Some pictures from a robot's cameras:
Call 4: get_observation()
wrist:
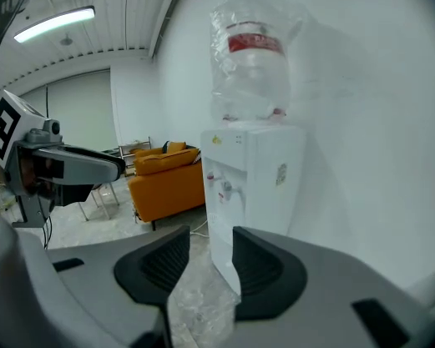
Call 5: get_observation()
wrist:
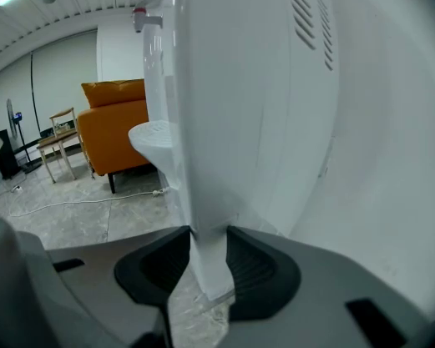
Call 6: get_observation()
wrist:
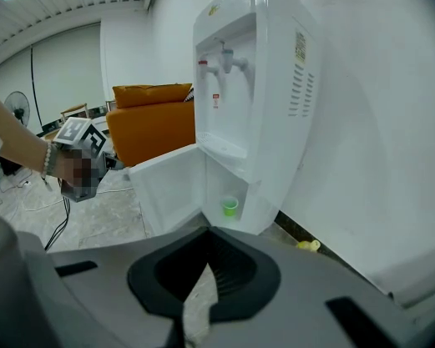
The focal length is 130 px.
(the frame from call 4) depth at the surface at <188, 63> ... 99cm
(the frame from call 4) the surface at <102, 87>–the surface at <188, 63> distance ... 264cm
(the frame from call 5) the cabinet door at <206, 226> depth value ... 9cm
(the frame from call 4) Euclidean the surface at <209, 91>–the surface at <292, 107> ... 66cm
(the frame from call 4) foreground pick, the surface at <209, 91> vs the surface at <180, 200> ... The surface at <209, 91>
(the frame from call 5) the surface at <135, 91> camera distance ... 54cm
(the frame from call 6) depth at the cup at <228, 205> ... 59cm
